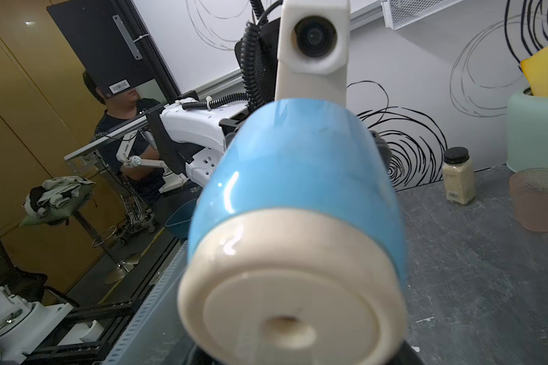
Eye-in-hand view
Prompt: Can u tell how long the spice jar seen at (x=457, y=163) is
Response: 0.111 meters

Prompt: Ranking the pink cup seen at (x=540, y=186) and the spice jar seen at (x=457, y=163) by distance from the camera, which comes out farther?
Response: The spice jar

